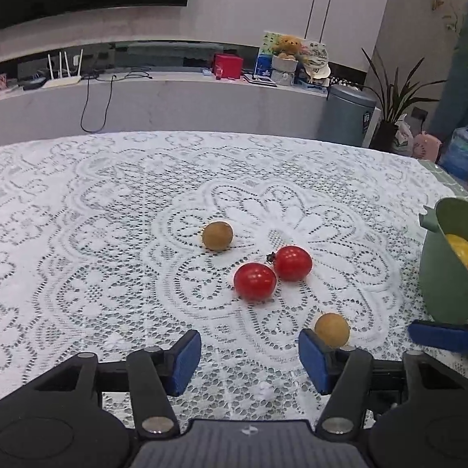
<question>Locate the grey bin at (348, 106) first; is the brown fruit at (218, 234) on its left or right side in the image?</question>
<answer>left</answer>
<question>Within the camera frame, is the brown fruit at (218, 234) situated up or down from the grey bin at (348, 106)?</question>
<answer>down</answer>
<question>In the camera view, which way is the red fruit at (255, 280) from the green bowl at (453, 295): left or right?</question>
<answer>left</answer>
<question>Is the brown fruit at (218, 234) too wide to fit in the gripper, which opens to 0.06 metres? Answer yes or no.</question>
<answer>no</answer>
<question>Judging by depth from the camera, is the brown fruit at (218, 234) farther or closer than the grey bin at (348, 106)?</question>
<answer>closer</answer>
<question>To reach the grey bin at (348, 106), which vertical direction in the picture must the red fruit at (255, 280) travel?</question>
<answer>up</answer>
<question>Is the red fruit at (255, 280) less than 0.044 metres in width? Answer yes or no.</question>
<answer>yes</answer>
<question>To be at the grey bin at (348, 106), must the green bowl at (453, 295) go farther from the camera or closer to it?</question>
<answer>farther</answer>
